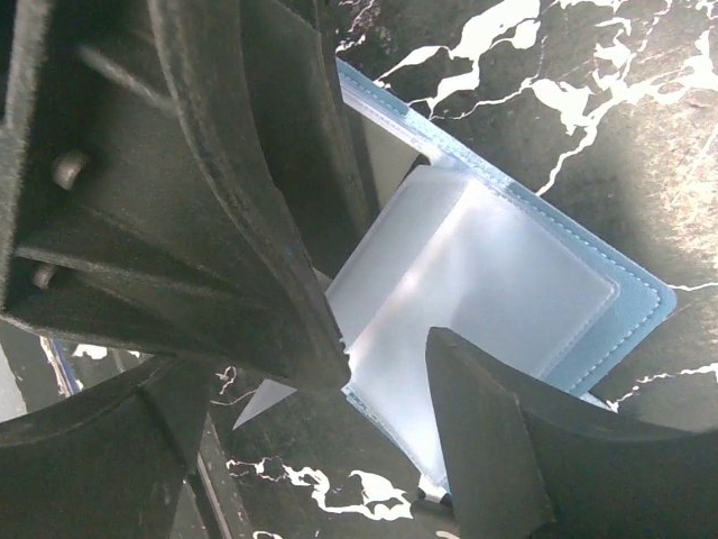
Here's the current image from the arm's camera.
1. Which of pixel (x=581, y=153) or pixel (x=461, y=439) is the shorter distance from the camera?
pixel (x=461, y=439)
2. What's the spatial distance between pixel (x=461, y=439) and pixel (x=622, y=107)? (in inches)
roughly 4.2 in
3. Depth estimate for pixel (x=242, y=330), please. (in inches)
roughly 4.3 in
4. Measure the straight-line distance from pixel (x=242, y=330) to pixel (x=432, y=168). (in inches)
roughly 3.2 in
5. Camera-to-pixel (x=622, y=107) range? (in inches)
roughly 5.7 in
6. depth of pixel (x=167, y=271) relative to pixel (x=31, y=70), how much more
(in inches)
roughly 1.4 in
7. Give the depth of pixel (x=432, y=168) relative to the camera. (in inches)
roughly 6.1 in
